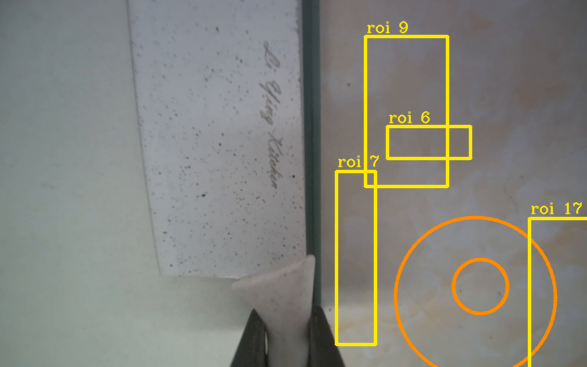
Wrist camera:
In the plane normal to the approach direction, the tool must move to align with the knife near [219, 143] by 1.1 inches left and 2.6 inches up.
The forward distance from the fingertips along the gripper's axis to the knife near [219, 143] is 0.6 inches.
